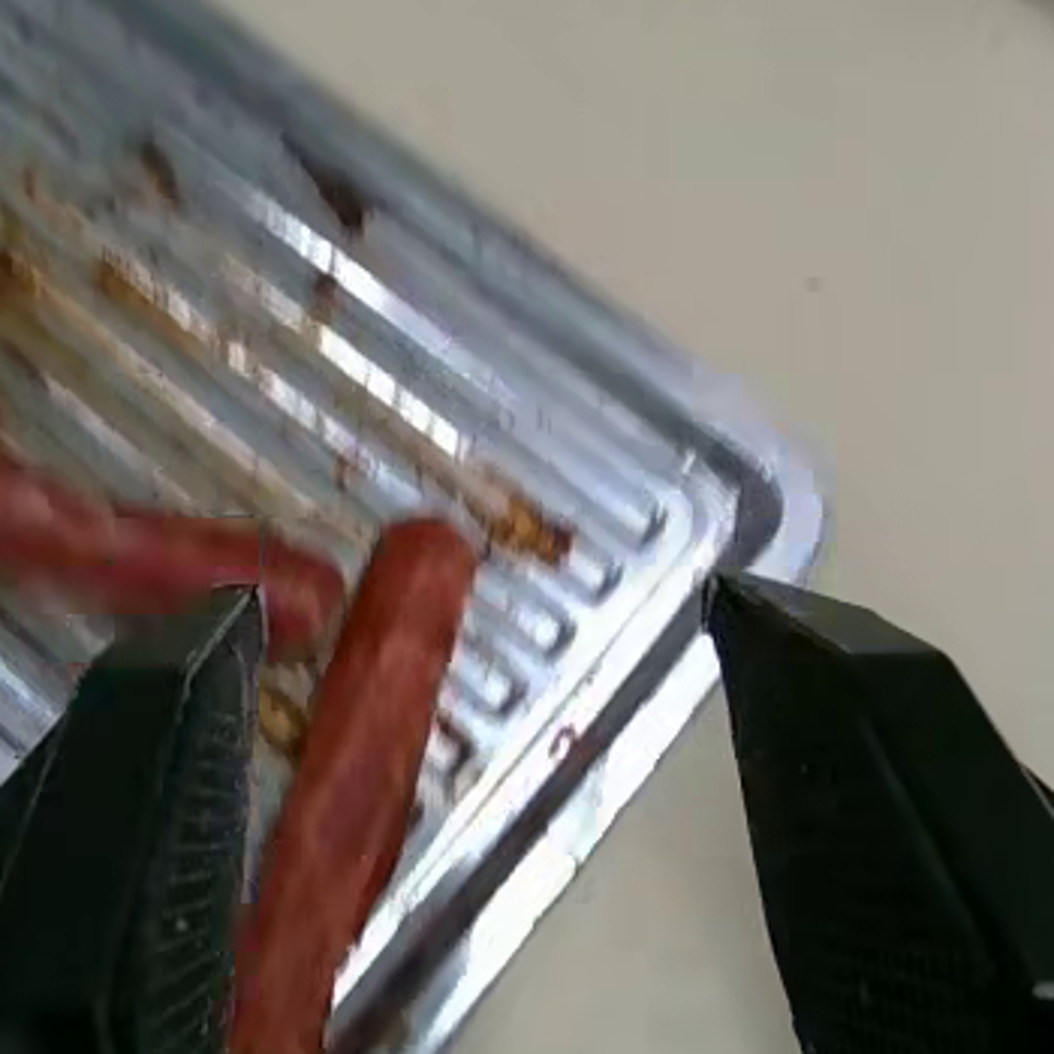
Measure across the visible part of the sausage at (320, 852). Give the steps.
Real size ≈ 1.8 cm
Edge pixels: (270, 836), (390, 876)
Size in the image = √((390 − 270)² + (876 − 836)²) = 126 px
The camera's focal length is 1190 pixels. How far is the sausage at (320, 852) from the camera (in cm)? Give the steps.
Distance = focal length × real size / size in the image = 1190 × 1.8 / 126 = 17.0 cm
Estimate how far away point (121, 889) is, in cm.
6.2
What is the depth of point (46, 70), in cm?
22.6
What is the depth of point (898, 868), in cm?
6.5
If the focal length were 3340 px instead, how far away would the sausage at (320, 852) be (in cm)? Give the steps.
Distance = focal length × real size / size in the image = 3340 × 1.8 / 126 = 47.7 cm
